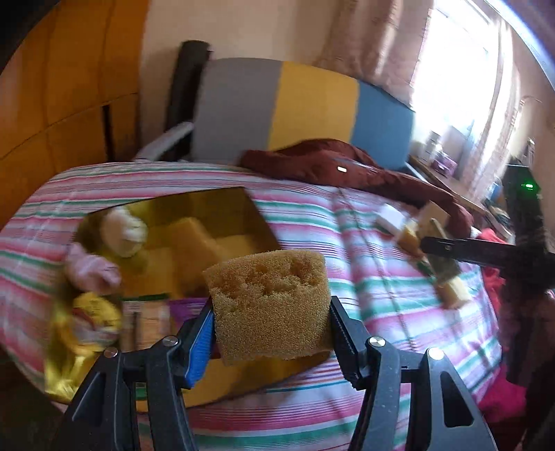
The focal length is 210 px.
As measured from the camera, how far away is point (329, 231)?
37.1 centimetres

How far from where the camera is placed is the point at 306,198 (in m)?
0.439

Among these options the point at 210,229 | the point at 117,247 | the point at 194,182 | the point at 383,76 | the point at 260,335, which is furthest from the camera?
the point at 383,76

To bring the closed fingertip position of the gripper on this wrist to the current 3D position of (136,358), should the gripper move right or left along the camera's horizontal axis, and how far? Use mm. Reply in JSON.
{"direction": "left", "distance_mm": 54}

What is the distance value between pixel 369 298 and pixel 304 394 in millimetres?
160

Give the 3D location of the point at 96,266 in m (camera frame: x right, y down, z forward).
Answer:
(-0.208, 0.030, 0.189)

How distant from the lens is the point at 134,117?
3.283 feet

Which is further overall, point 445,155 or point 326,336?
point 445,155

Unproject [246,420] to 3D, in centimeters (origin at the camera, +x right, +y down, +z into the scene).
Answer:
(-2.5, 16.6, 14.6)

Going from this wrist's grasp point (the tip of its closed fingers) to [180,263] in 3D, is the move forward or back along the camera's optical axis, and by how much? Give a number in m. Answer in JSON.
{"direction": "forward", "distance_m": 0.093}

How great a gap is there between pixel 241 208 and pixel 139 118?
4.603 ft

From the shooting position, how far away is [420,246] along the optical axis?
19.8cm

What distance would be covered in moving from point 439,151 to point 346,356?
1706 mm

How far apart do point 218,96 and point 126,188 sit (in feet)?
2.418

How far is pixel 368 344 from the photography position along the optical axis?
0.070m

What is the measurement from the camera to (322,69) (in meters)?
0.776

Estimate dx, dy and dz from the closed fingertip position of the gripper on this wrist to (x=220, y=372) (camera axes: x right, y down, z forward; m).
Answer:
(-0.053, 0.096, 0.052)

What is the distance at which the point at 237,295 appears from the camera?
104mm

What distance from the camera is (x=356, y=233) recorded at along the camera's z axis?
0.378 m

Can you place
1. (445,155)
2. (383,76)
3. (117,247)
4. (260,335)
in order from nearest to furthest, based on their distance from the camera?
(260,335), (117,247), (383,76), (445,155)

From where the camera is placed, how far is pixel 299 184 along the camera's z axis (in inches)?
18.78

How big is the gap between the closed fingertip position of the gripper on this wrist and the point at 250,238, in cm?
20.1

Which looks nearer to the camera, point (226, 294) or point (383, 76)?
point (226, 294)

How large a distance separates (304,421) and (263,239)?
225mm

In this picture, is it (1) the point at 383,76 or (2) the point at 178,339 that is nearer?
(2) the point at 178,339

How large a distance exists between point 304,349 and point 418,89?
1370mm

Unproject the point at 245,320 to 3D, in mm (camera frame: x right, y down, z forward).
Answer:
(-14, 38, 98)
